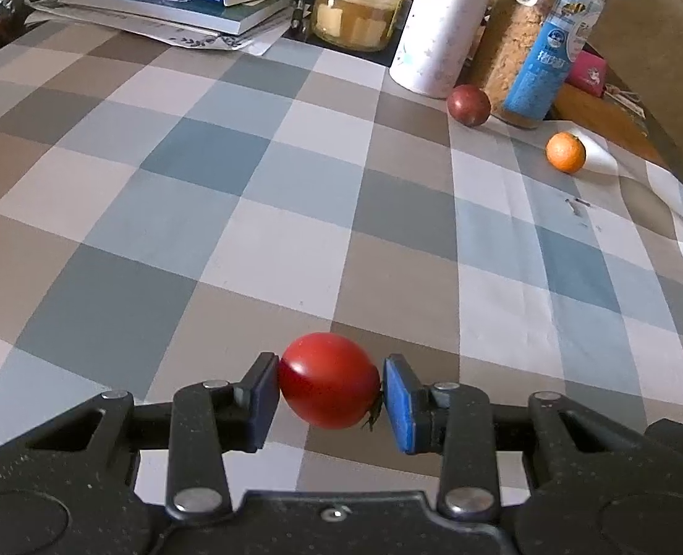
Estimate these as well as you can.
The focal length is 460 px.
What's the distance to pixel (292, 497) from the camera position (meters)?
It's about 0.063 m away.
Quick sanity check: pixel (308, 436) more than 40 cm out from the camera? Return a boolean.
false
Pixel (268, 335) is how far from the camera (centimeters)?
Its depth is about 19.4 cm.
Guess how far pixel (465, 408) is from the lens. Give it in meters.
It's 0.092 m away.
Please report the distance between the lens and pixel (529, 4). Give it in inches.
Close to 12.0 in.
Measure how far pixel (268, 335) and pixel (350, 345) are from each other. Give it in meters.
It comes to 0.058 m.
